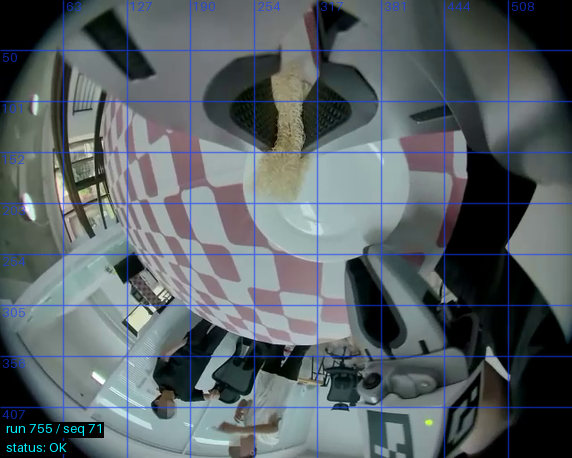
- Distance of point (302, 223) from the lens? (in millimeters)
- 138mm
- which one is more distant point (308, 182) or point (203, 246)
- point (203, 246)
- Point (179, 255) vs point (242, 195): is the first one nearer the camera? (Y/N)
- N
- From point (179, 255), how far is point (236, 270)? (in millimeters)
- 171mm
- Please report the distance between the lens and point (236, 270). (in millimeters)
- 214mm
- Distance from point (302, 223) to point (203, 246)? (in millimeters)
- 176mm
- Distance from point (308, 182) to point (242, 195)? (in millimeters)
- 75mm
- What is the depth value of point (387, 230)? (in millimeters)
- 110mm
